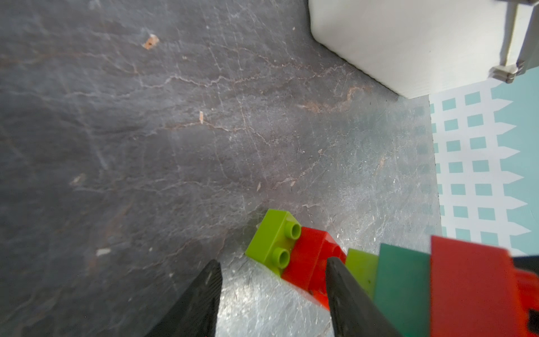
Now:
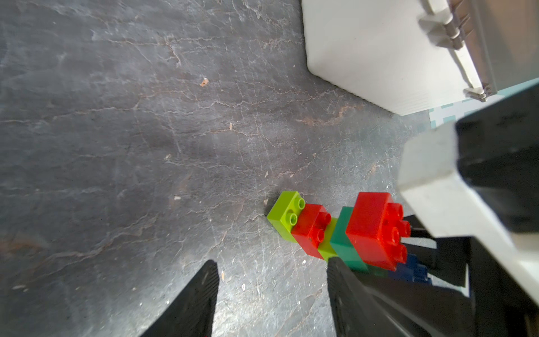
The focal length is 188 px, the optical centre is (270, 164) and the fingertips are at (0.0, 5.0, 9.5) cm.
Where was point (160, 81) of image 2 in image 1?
[53, 34]
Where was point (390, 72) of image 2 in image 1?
[418, 41]
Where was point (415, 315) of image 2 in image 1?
out of view
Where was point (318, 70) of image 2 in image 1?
[325, 37]
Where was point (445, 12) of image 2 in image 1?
out of view
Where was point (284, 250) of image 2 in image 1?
[285, 287]
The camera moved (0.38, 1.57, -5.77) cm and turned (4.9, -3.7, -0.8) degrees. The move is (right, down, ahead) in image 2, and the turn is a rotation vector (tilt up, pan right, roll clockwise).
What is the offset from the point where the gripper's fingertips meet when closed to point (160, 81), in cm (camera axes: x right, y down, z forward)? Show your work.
In image 1: (53, 34)
Lens distortion: small
Corrected for the turn = (53, 34) rotated by (-4.9, 3.7, 0.8) degrees = (91, 61)
Shift in x = 91 − 160 = -69 px
Pixels from centre = 91 − 270 = -179 px
Depth = (focal length × move right − pixels from centre × move ahead) ÷ shift = (188 × 0.38 − (-179) × (-5.77)) ÷ (-69) = (71.44 − 1032.83) ÷ (-69) = -961.39 ÷ (-69) = 13.9 cm
Right of the camera ≈ -8.1 cm
Down from the camera ≈ -5.7 cm
Offset = (right, down, depth) − fingertips = (-8.1, -5.7, 13.9) − (0.0, 5.0, 9.5) = (-8.1, -10.7, 4.4) cm
Is that point where the fingertips would close? no
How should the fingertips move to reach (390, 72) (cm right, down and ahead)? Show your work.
In image 1: (418, 41)
Lens distortion: small
Corrected for the turn = (418, 41) rotated by (-4.9, 3.7, 0.8) degrees = (432, 59)
Shift in x = 432 − 390 = 42 px
Pixels from centre = 432 − 270 = 162 px
Depth = (focal length × move right − pixels from centre × move ahead) ÷ shift = (188 × 0.38 − 162 × (-5.77)) ÷ 42 = (71.44 − (-934.74)) ÷ 42 = 1006.18 ÷ 42 = 24.0 cm
Right of the camera ≈ 15.3 cm
Down from the camera ≈ -11.0 cm
Offset = (right, down, depth) − fingertips = (15.3, -11.0, 24.0) − (0.0, 5.0, 9.5) = (15.3, -16.0, 14.5) cm
Is that point where the fingertips would close? no
